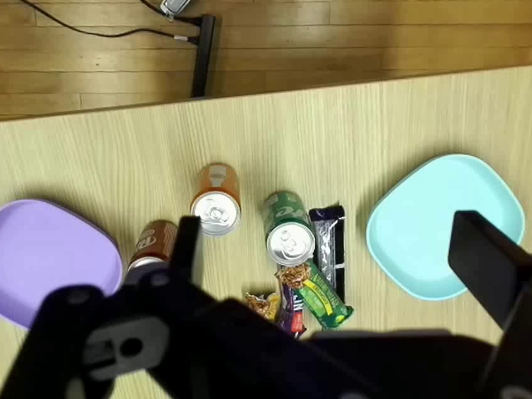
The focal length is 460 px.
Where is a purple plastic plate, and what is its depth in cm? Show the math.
Pixel: (43, 252)
Edge pixels: (14, 322), (74, 214)
Span in the image = sqrt((74 - 14)^2 + (322 - 214)^2) = 124 px
True span ≈ 17.6 cm
Depth = focal length * true span / span in the image = 460 * 17.6 / 124 = 65.3 cm
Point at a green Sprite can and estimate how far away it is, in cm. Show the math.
Pixel: (288, 226)
Edge pixels: (266, 233), (309, 222)
Span in the image = sqrt((309 - 266)^2 + (233 - 222)^2) = 44 px
True span ≈ 5.0 cm
Depth = focal length * true span / span in the image = 460 * 5.0 / 44 = 52.3 cm
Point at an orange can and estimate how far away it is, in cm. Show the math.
Pixel: (214, 204)
Edge pixels: (193, 199), (239, 199)
Span in the image = 239 - 193 = 46 px
True span ≈ 5.0 cm
Depth = focal length * true span / span in the image = 460 * 5.0 / 46 = 50.0 cm
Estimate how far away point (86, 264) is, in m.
0.630
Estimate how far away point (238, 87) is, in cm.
127.8
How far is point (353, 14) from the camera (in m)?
1.222
